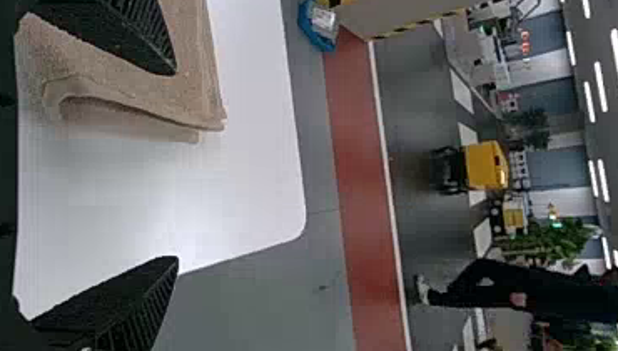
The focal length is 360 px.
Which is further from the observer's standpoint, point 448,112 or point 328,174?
point 448,112

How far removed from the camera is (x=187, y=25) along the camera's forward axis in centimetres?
38.0

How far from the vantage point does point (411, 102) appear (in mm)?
3978

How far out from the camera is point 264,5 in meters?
0.52

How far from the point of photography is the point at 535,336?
1096.8cm

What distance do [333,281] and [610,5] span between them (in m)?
8.24

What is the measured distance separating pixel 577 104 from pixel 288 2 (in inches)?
541.31

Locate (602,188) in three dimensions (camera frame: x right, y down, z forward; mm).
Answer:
(8738, 378, 10442)

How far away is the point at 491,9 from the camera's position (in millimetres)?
8514

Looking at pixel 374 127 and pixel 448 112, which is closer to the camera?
pixel 374 127

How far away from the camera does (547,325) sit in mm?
11402

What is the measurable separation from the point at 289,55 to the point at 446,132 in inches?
157.34

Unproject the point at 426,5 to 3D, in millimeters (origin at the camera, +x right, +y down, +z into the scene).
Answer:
(818, -1179, 2446)

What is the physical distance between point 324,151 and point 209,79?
71.68 inches

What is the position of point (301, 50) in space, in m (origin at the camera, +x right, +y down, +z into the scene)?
(-0.044, -0.734, 2.117)

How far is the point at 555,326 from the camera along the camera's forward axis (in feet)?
37.10

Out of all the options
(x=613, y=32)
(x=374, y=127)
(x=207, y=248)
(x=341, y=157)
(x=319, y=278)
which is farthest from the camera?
(x=613, y=32)

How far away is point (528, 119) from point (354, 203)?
517.33 inches

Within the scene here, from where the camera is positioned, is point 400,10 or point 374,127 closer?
point 400,10

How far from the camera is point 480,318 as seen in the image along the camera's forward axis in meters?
5.47

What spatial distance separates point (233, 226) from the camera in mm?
415

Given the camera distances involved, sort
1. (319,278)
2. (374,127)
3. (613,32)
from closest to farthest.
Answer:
1. (319,278)
2. (374,127)
3. (613,32)

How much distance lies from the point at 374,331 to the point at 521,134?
1321.1 cm
